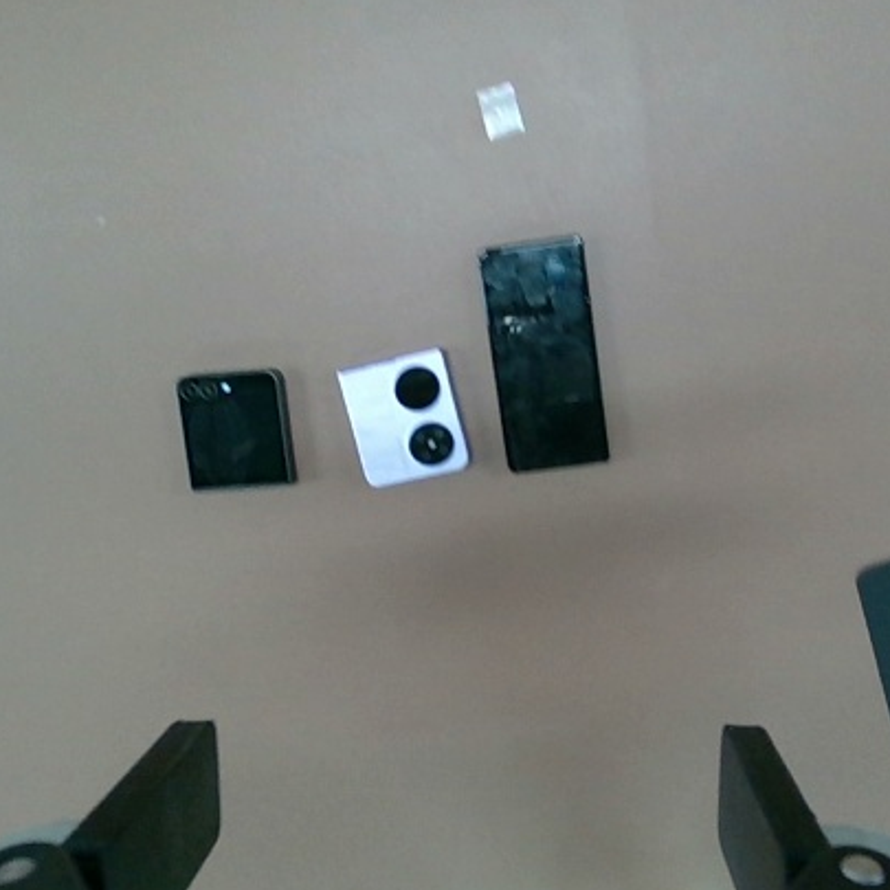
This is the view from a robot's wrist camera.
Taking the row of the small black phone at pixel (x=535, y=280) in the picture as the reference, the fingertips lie below it.
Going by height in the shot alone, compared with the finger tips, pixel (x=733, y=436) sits higher.
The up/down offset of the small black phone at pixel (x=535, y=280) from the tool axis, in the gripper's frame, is 12 cm up.
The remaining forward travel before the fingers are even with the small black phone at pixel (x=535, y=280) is 42 cm.
